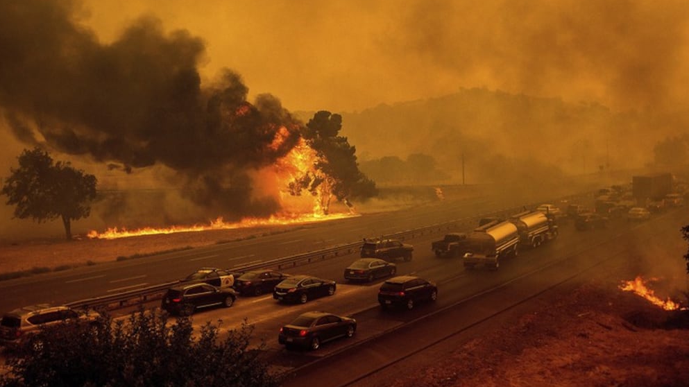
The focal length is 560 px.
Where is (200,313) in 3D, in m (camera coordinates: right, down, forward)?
(-6.63, 5.50, 26.17)

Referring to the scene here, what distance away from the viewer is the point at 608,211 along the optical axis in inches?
2280

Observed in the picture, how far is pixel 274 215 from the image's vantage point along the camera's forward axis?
7576cm

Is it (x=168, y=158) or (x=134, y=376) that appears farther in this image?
(x=168, y=158)

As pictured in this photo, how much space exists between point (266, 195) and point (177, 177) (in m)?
12.2

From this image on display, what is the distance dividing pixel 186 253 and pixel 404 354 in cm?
3139

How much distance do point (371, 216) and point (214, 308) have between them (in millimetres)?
48602

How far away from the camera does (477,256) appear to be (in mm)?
35483

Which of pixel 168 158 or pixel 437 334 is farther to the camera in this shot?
pixel 168 158

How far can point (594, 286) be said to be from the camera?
30.3 metres

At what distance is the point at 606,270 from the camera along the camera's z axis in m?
34.6

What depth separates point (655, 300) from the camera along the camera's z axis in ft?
98.6

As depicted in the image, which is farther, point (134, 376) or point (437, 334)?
point (437, 334)

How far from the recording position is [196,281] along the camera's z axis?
29340 mm

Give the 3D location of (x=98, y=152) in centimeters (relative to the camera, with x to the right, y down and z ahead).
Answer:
(-2943, -485, 6842)

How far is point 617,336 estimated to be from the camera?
73.9 ft

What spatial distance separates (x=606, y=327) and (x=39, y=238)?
63827 millimetres

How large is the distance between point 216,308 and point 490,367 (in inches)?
546

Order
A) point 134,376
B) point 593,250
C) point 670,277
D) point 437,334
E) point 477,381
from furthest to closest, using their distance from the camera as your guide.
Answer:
1. point 593,250
2. point 670,277
3. point 437,334
4. point 477,381
5. point 134,376

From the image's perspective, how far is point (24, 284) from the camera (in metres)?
35.3

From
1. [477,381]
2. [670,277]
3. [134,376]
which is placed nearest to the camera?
[134,376]

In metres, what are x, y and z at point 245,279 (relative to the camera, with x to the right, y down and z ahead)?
(-5.17, 4.51, 29.84)

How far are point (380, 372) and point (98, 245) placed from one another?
4485 cm
